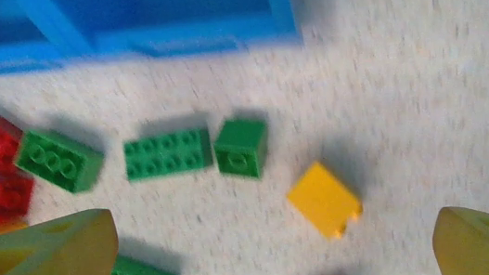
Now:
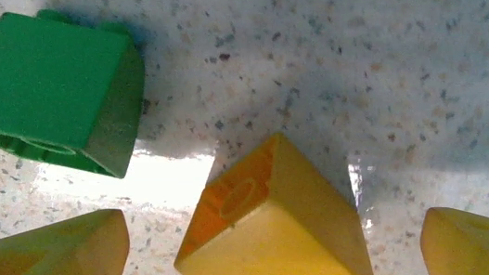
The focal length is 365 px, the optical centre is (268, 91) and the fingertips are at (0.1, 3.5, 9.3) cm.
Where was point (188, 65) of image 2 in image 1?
[284, 133]
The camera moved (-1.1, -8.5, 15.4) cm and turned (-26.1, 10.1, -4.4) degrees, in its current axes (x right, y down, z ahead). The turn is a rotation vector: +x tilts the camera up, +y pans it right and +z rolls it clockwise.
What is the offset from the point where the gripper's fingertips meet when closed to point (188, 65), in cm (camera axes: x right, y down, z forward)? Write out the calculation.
Same point in image 1: (284, 133)
Lens distortion: small
Corrected for the turn = (284, 133) rotated by (26.1, -10.1, 4.4) degrees = (221, -41)
Shift in y = -41 - 65 = -106 px
Pixels from centre = -41 - 91 = -132 px
Depth = (focal length * move down - pixels from centre * move ahead) / shift = (365 * (-8.5) - (-132) * 15.4) / (-106) = (-3102.5 - (-2032.8)) / (-106) = -1069.7 / (-106) = 10.1 cm
Right of the camera = (x - centre x) * depth / focal length = (188 - 268) * 10.1 / 365 = -2.2 cm
Down from the camera = (y - centre y) * depth / focal length = (65 - 91) * 10.1 / 365 = -0.7 cm
Offset = (right, down, depth) - fingertips = (-2.2, -0.7, 10.1) - (0.1, 3.5, 9.3) = (-2.3, -4.2, 0.8) cm
Between the fingers? no
